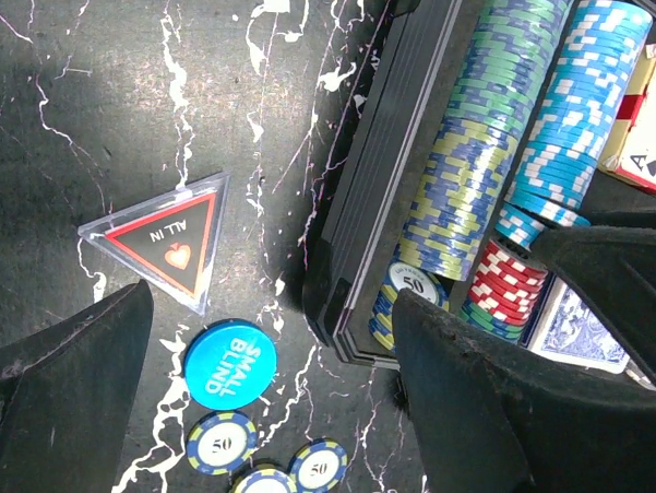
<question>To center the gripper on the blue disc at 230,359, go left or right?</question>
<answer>Looks like left.</answer>
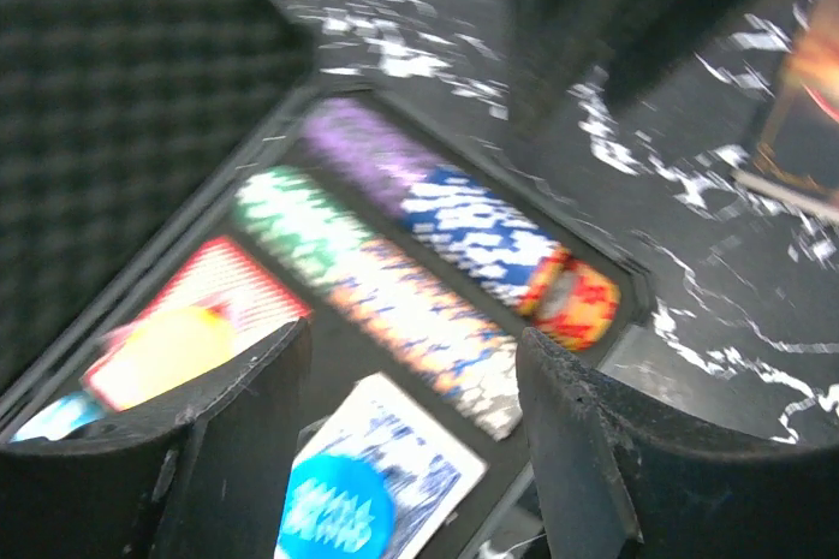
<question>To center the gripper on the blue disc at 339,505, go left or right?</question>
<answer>Looks like left.</answer>
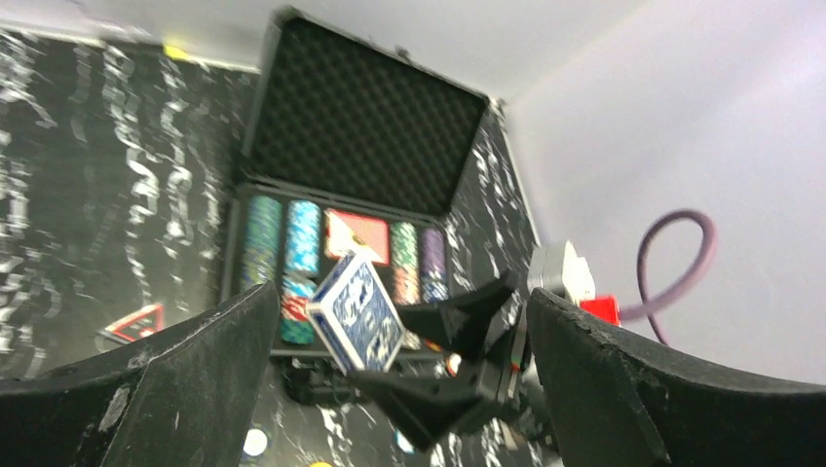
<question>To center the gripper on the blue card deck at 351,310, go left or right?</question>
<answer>Looks like left.</answer>
